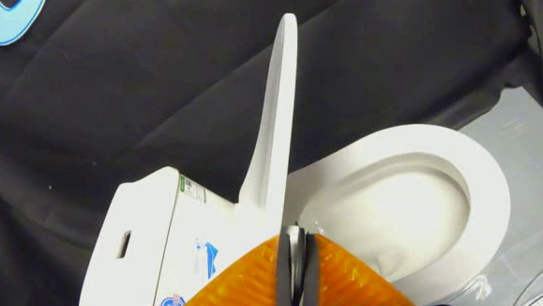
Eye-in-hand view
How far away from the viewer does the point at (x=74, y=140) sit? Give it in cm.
72.8 centimetres
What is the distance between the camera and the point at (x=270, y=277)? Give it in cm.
10.9 centimetres
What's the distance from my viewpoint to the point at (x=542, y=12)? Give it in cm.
54.0 centimetres
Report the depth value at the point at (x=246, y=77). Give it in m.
0.677 metres
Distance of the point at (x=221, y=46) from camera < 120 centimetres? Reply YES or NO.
YES
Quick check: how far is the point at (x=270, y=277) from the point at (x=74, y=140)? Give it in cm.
82.9 centimetres
